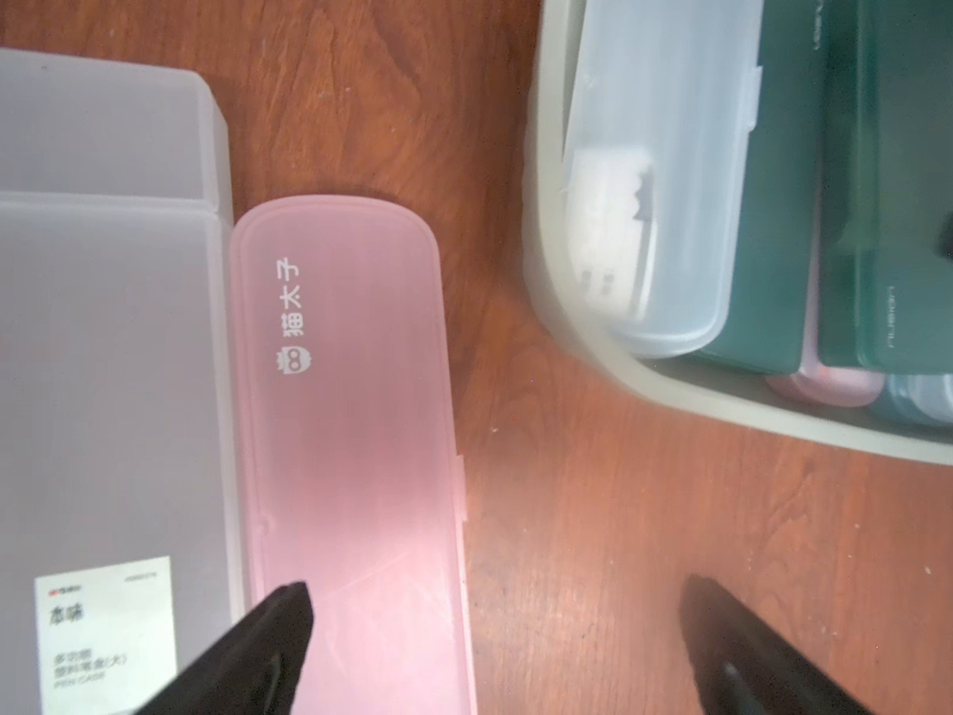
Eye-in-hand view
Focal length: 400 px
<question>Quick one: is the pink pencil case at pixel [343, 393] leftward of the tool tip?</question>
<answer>yes</answer>
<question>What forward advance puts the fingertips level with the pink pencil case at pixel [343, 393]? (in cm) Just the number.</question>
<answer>6.6</answer>
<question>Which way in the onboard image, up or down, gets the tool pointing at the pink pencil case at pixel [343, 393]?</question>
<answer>up</answer>
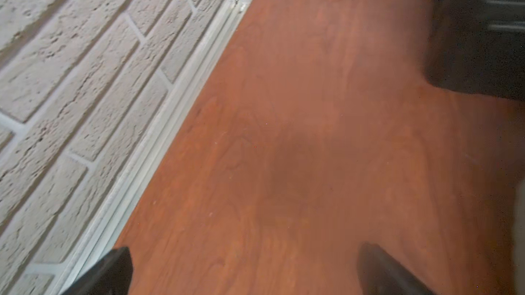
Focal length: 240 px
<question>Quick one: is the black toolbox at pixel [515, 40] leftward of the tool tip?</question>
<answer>no</answer>
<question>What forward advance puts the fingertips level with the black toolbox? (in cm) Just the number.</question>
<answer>13.2</answer>
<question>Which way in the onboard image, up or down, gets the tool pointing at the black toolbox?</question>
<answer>up</answer>
